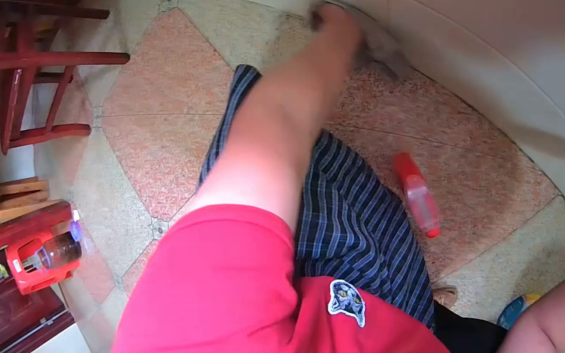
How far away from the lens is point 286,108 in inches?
9.28

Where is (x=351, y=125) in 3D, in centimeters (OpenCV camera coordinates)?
(15.1, -11.4, 57.0)

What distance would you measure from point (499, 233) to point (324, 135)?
508 millimetres

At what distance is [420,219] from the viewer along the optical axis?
294mm

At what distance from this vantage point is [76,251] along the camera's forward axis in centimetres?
120.5

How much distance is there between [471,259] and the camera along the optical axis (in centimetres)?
50.7

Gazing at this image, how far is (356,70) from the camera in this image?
53.4 cm

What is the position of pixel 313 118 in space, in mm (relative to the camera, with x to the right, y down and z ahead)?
(31, -58, 262)

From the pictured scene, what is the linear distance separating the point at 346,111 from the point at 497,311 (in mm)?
683

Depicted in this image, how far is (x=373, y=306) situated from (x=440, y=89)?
485 mm

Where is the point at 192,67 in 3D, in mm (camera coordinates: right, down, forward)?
(-253, -317, 687)

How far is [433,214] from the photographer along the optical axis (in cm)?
28.8

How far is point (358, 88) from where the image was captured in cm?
54.5

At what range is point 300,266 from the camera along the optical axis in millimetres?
349

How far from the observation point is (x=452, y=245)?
1.706ft
